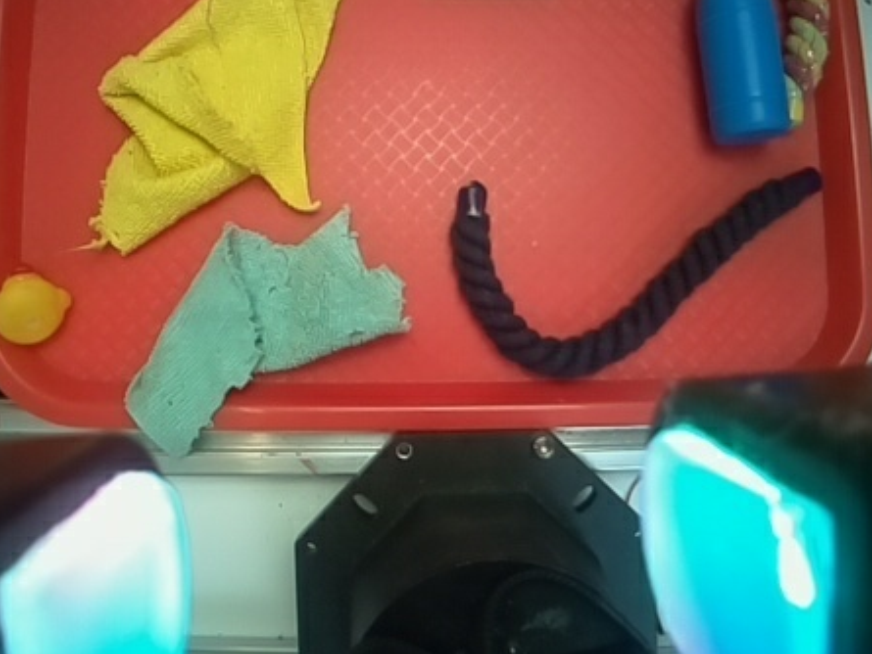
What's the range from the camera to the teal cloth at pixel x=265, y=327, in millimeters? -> About 286 millimeters
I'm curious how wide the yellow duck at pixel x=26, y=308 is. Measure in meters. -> About 0.03 meters
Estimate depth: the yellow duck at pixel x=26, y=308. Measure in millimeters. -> About 278 millimeters
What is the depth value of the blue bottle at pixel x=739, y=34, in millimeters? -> About 281 millimeters
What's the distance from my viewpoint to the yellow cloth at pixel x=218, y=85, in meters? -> About 0.29 meters
